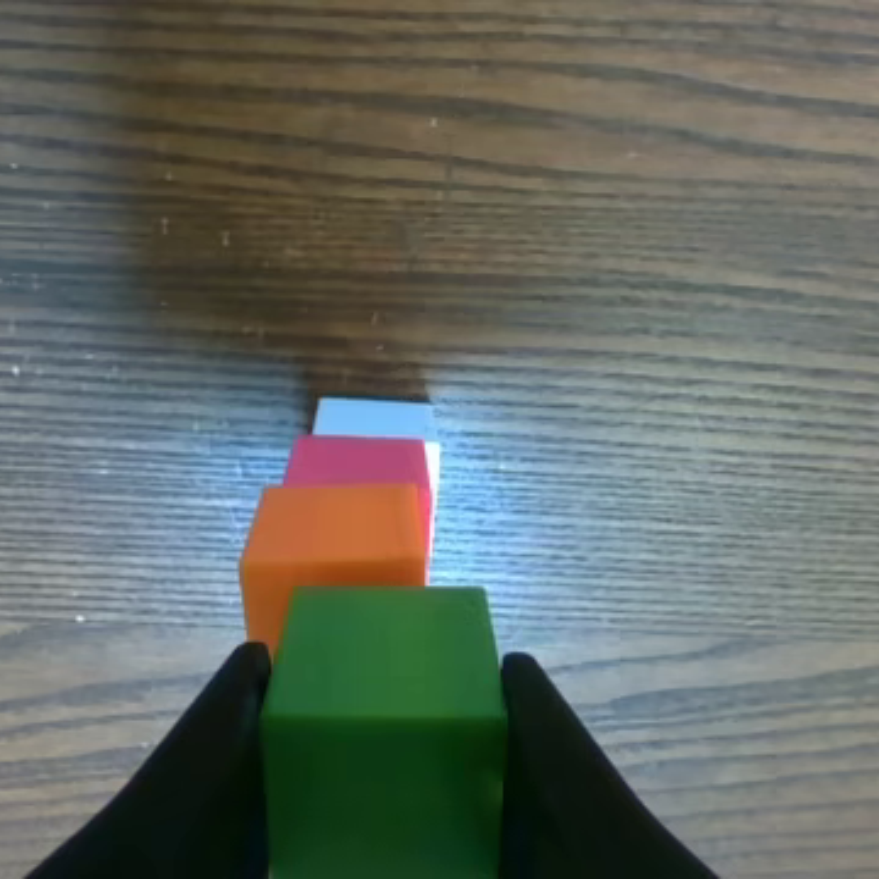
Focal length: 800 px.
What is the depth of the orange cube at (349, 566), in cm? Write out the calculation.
Actual size ≈ 2.6 cm
Edge pixels: (240, 569), (425, 564)
Size in pixels = √((425 − 240)² + (569 − 564)²) = 185 px
Depth = focal length × actual size ÷ size in pixels = 800 × 2.6 ÷ 185 = 11.2 cm
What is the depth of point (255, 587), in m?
0.11
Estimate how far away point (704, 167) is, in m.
0.17
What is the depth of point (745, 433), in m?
0.19
